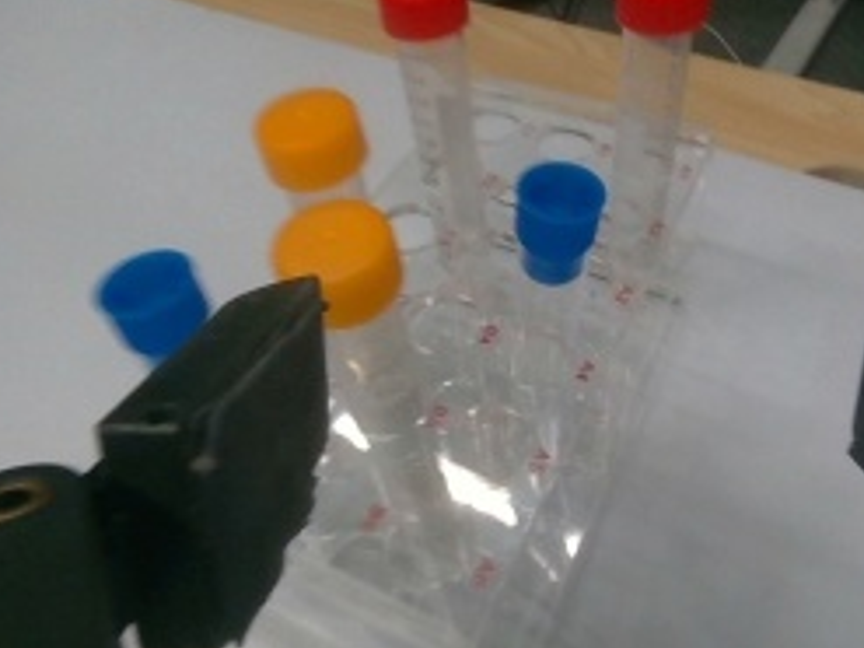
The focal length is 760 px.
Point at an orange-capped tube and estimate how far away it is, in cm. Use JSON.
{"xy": [341, 257], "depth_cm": 12.2}
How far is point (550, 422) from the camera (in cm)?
15.9
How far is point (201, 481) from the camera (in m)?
0.064
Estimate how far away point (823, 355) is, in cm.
25.3
